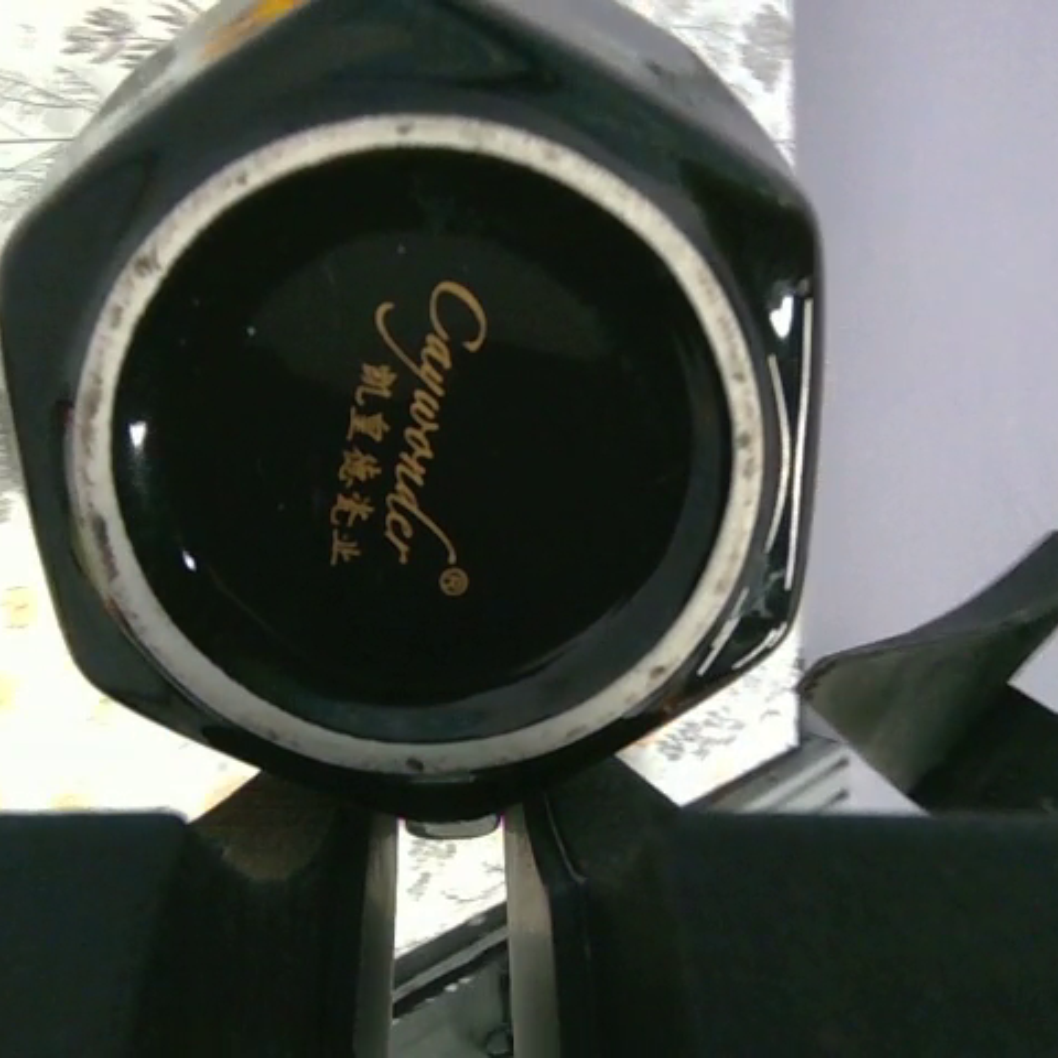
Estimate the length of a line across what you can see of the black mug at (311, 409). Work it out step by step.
Real span ≈ 6.0 cm
Endpoints: (14, 409), (812, 409)
Span in pixels = 812 − 14 = 798 px
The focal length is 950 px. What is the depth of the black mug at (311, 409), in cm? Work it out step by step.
Distance = focal length × real span ÷ span in pixels = 950 × 6.0 ÷ 798 = 7.1 cm
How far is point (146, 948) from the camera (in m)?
0.032
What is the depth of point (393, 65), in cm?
6.5
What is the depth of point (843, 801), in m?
0.824
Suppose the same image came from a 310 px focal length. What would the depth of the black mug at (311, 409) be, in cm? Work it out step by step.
Distance = focal length × real span ÷ span in pixels = 310 × 6.0 ÷ 798 = 2.3 cm
